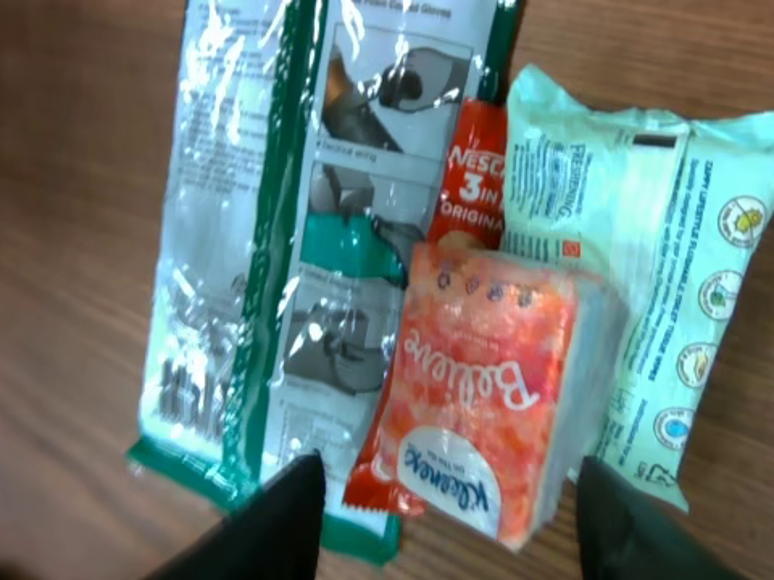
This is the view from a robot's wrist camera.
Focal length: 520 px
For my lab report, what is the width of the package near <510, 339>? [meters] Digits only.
0.062

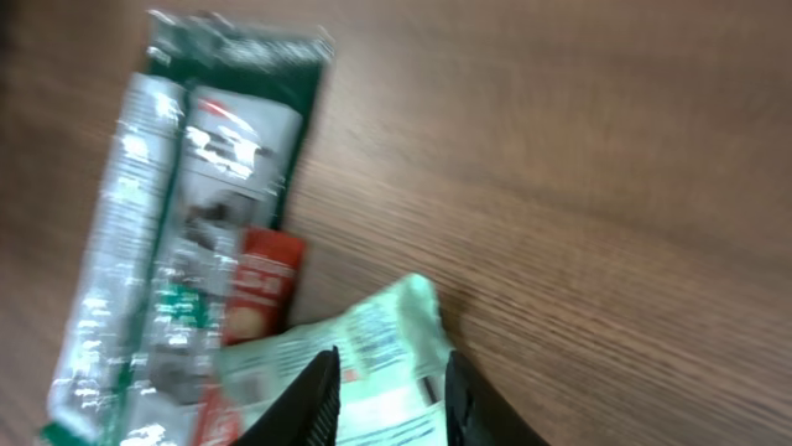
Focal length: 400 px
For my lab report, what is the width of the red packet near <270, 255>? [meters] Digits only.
0.030

